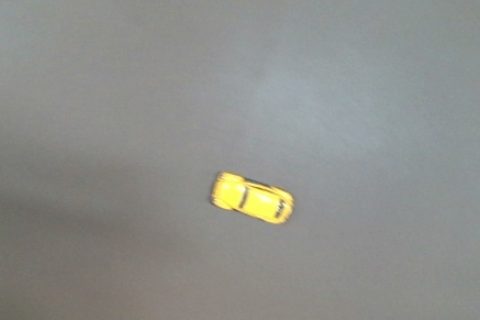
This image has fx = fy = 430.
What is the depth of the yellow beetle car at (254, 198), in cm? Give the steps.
Actual size ≈ 11.3 cm
Edges: (213, 186), (293, 210)
Apparent size = √((293 − 213)² + (210 − 186)²) = 84 px
Distance from the camera = focal length × actual size ÷ apparent size = 430 × 11.3 ÷ 84 = 57.8 cm
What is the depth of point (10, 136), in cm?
56.7
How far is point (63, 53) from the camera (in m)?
0.543
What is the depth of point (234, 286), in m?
0.605
